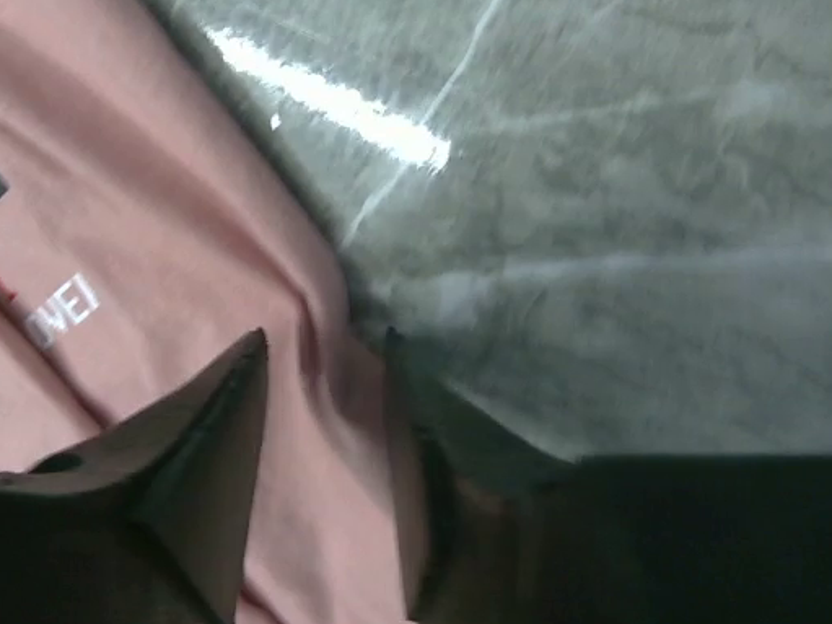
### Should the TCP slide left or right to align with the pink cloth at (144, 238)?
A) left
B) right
A) left

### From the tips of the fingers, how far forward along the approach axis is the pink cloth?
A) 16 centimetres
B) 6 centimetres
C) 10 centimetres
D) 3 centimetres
D) 3 centimetres

